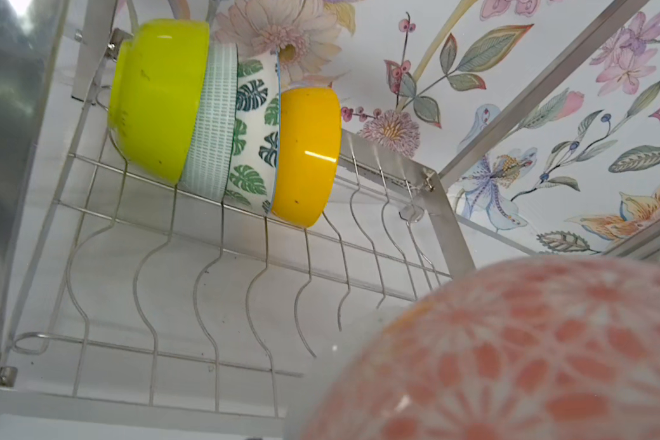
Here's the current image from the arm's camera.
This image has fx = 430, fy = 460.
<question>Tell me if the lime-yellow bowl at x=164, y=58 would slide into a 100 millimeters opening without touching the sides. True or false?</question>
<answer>true</answer>
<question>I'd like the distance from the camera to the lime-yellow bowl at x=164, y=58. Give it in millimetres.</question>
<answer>It's roughly 267 millimeters from the lens.</answer>
